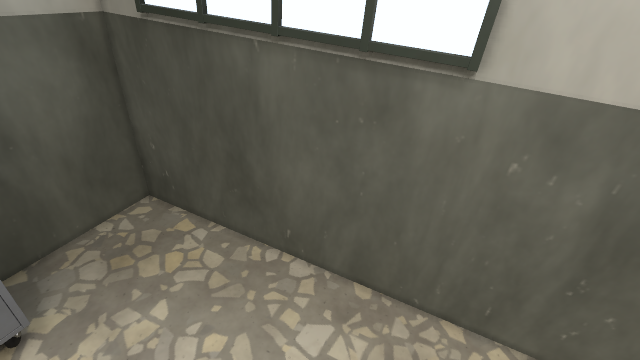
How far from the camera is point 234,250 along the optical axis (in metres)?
1.785

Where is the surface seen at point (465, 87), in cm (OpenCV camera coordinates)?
(46.7, -29.7, 102.1)

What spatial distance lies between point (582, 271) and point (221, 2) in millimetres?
1674

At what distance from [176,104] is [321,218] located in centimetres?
93.9

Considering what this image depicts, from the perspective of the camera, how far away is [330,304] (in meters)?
1.543

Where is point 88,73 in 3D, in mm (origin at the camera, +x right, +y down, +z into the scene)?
(-1144, -526, 1571)

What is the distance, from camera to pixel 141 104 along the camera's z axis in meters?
1.740

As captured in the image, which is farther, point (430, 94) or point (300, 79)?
point (300, 79)

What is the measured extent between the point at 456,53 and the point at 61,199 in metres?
1.929

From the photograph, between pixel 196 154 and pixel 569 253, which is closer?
pixel 569 253

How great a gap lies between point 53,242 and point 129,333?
74.0cm

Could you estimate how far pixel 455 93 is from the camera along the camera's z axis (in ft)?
3.417

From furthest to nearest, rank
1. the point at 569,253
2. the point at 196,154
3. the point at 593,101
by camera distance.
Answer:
the point at 196,154, the point at 569,253, the point at 593,101

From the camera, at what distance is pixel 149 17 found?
1441 mm

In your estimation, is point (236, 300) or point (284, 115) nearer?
point (284, 115)

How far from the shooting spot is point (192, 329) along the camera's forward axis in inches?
54.37

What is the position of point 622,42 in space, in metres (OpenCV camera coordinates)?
(0.780, -0.355, 0.820)

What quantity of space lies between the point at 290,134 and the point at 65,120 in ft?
3.656

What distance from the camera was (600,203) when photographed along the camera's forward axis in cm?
100.9

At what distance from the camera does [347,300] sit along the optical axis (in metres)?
1.571

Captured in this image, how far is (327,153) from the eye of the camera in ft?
4.483

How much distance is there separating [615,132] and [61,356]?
2.062 m

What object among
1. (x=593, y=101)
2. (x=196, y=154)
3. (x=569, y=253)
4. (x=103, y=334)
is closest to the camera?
(x=593, y=101)
